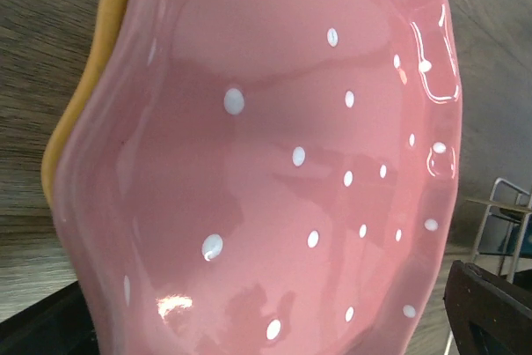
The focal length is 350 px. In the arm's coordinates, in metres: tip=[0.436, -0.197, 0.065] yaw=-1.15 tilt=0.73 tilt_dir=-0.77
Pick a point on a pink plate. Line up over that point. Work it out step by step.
Pink plate: pixel (257, 178)
Where the gripper would land: (214, 237)
Gap right in the image ≈ 0.022 m
Gap up in the image ≈ 0.019 m
Image right, in the arm's axes = (cos(yaw), sin(yaw)) = (cos(-1.15), sin(-1.15)) = (0.408, -0.913)
Image up, in the arm's axes = (-sin(yaw), cos(yaw)) = (0.913, 0.408)
Move = gap right × image right + gap up × image up = 0.022 × (0.408, -0.913) + 0.019 × (0.913, 0.408) = (0.026, -0.012) m
Target = tip + move = (0.436, -0.197) + (0.026, -0.012) = (0.462, -0.209) m
Length of the move = √(0.026² + (-0.012)²) = 0.029 m
Lined up before the move (within 0.02 m)? 0.029 ≥ 0.02, so no
